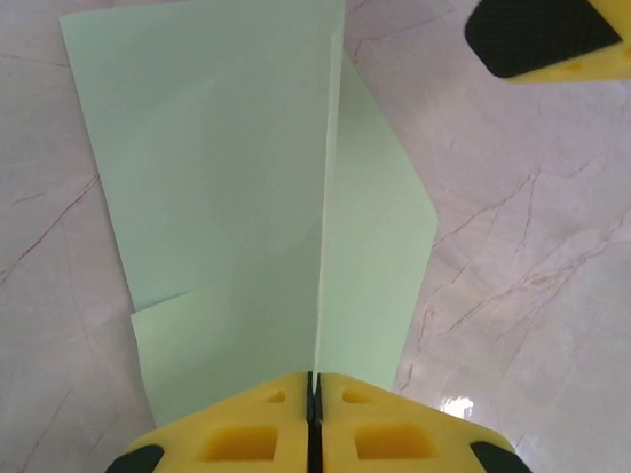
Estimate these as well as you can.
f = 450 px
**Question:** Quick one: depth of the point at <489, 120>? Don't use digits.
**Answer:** one hundred eighty millimetres

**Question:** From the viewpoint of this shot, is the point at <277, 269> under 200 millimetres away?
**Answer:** yes

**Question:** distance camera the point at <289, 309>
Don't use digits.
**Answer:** one hundred twenty millimetres

